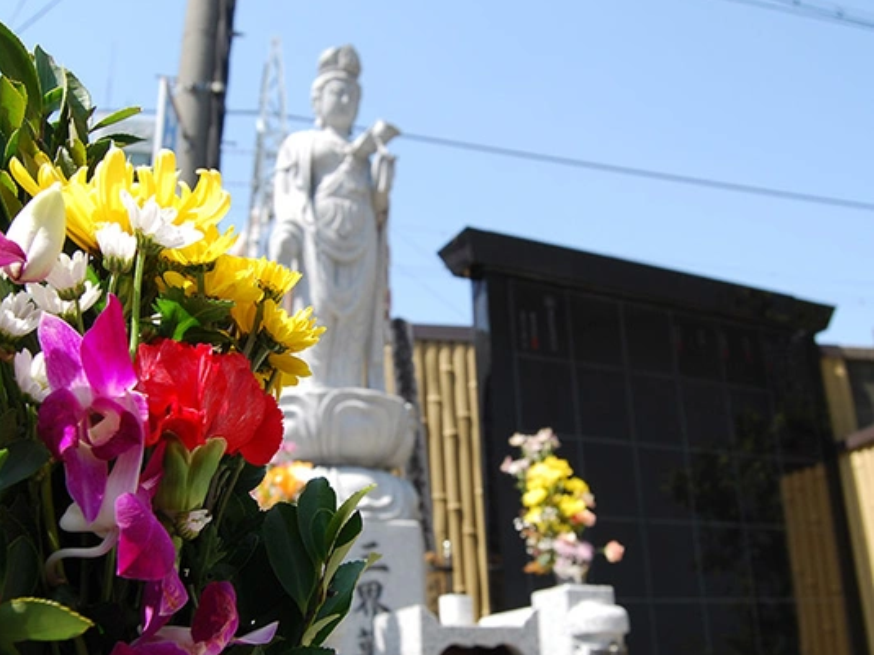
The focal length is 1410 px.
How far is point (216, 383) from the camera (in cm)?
55.0
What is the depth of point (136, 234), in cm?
57.2
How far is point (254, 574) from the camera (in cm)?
58.7
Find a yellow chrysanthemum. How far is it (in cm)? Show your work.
Pixel: (141, 188)
Edge pixels: (10, 172), (234, 232)
Size in pixels = sqrt((234 - 10)^2 + (232 - 172)^2) = 232 px
Actual size: about 9.5 cm
Distance from the camera = focal length * actual size / size in pixels = 1410 * 9.5 / 232 = 57.7 cm
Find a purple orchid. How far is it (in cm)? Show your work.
Pixel: (92, 414)
Edge pixels: (108, 299), (111, 541)
Size in pixels = sqrt((111 - 108)^2 + (541 - 299)^2) = 242 px
Actual size: about 9.3 cm
Distance from the camera = focal length * actual size / size in pixels = 1410 * 9.3 / 242 = 54.2 cm
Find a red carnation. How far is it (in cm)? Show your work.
Pixel: (208, 399)
Edge pixels: (136, 360), (280, 440)
Size in pixels = sqrt((280 - 136)^2 + (440 - 360)^2) = 165 px
Actual size: about 6.4 cm
Distance from the camera = focal length * actual size / size in pixels = 1410 * 6.4 / 165 = 54.7 cm
